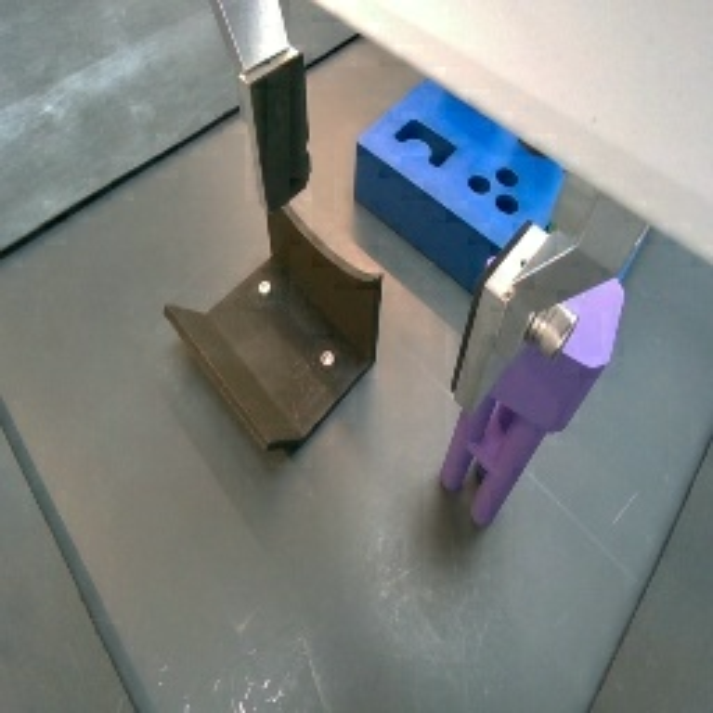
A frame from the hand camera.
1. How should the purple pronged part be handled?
Grip its thick body, not the prongs.
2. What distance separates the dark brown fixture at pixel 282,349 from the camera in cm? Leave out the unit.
33.9
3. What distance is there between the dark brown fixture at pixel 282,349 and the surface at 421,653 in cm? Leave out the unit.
18.5
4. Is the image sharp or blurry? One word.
Blurry
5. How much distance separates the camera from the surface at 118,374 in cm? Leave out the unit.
33.5
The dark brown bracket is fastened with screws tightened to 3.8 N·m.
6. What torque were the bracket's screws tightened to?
The bracket's screws were tightened to 3.8 N·m.
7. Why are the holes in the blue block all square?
They aren't; three are round.
